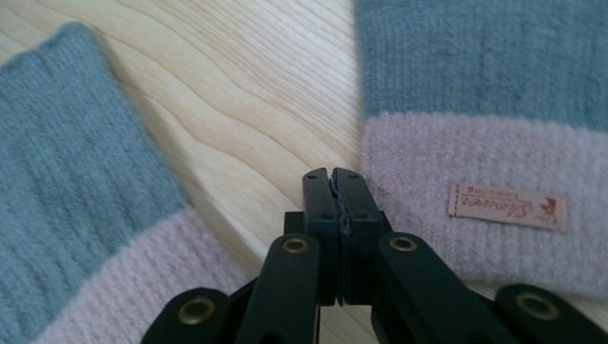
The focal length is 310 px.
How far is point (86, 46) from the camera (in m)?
0.133
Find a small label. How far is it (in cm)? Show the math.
Position in the image: (528, 208)
Edges: (450, 197), (565, 215)
Apparent size = √((565 - 450)² + (215 - 197)²) = 116 px
Real size ≈ 3.1 cm
Distance from the camera = focal length × real size / apparent size = 310 × 3.1 / 116 = 8.3 cm
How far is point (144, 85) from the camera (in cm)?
13.4
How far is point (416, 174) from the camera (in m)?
0.093
